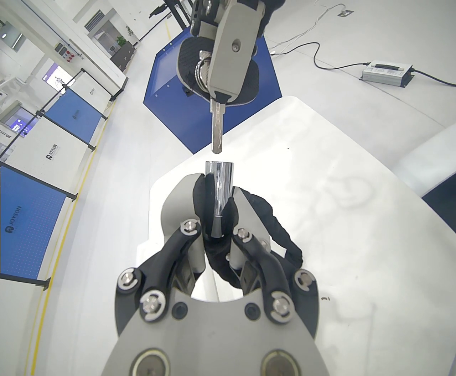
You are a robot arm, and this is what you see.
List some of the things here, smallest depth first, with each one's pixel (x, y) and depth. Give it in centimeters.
silver power adapter: [389, 73]; 95.2 cm
white barrier panel: [48, 153]; 289.1 cm
blue barrier panel: [70, 111]; 370.5 cm
white barrier panel: [84, 86]; 443.0 cm

